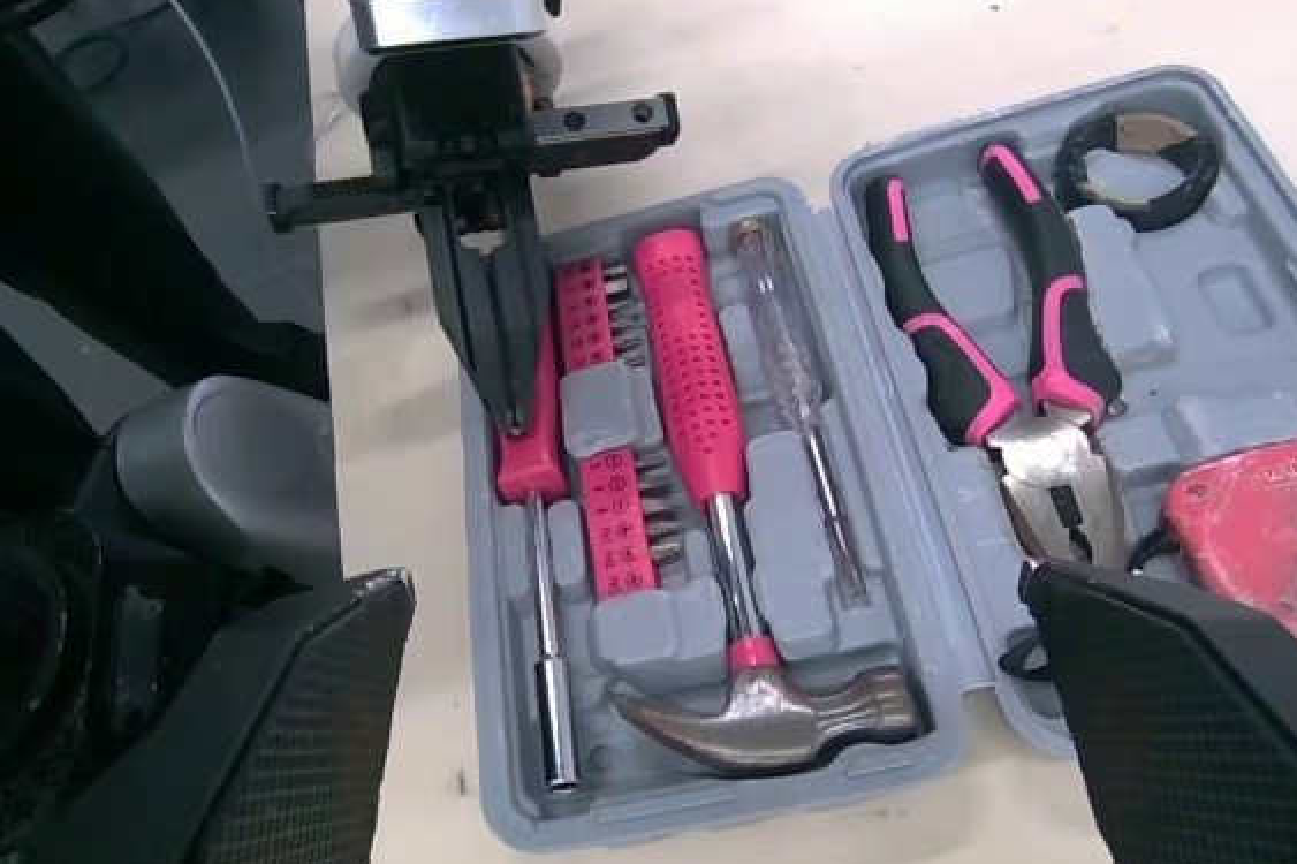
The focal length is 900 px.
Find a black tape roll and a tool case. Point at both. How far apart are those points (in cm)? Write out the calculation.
Black tape roll: pixel (1150, 134), depth ≈ 27.3 cm
Tool case: pixel (1229, 312), depth ≈ 24.9 cm
Offset across the image ≈ 6.1 cm
Depth offset = 27.3 - 24.9 = 2.4 cm
Distance = sqrt(offset across the image^2 + depth offset^2) = sqrt(6.1^2 + 2.4^2) = 6.6 cm
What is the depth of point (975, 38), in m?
0.348
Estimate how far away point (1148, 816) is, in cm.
7.8
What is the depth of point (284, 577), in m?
0.426
